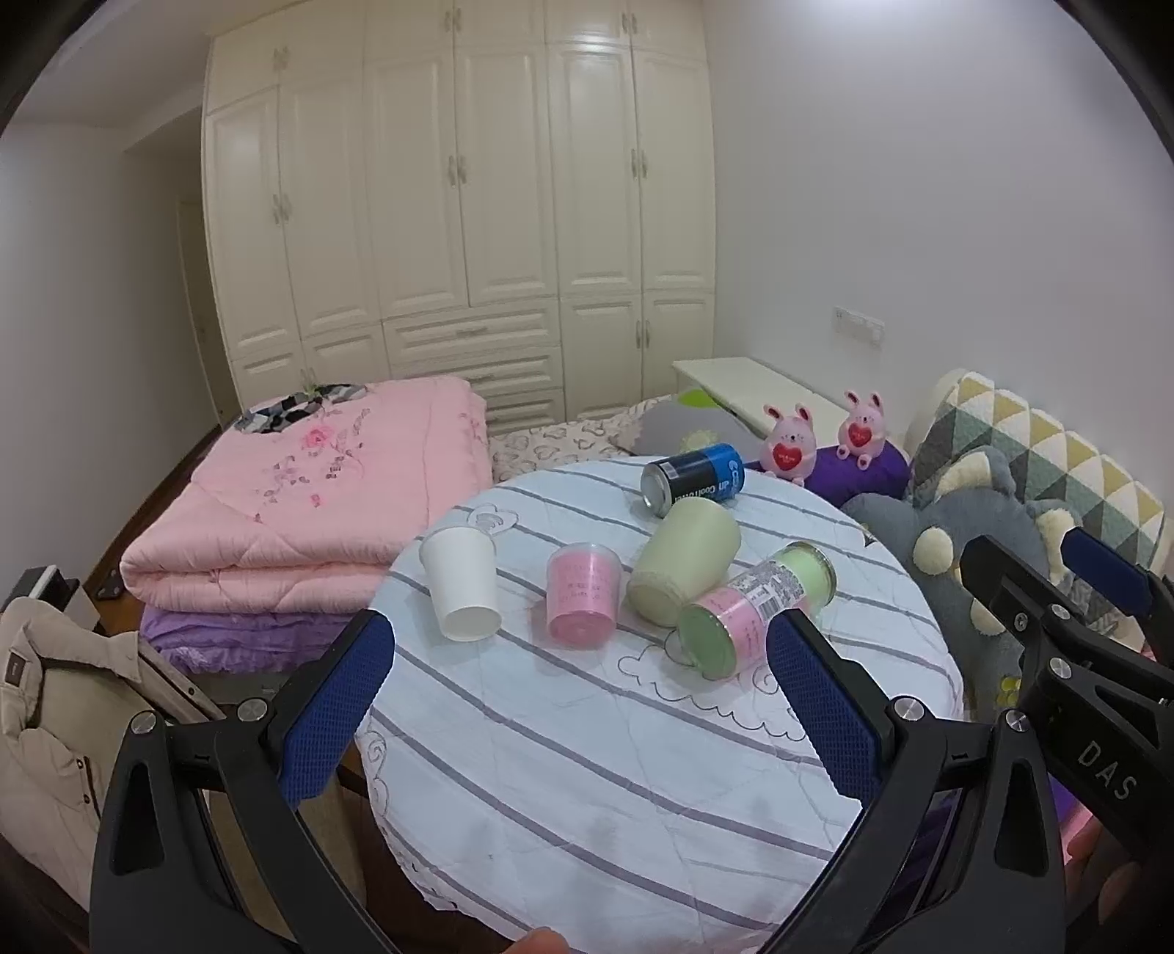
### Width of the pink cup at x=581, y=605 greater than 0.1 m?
No

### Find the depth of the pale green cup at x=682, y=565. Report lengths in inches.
Seen from the camera, the pale green cup at x=682, y=565 lies at a depth of 14.1 in.

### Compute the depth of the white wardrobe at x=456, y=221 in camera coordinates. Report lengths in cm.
The white wardrobe at x=456, y=221 has a depth from the camera of 162.5 cm.

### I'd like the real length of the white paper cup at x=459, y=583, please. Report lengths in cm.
The physical length of the white paper cup at x=459, y=583 comes to roughly 10.2 cm.

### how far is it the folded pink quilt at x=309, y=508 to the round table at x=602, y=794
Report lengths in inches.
The distance of the folded pink quilt at x=309, y=508 from the round table at x=602, y=794 is about 32.9 in.

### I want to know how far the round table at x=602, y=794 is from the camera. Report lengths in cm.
Measured from the camera, the round table at x=602, y=794 is 24.4 cm away.

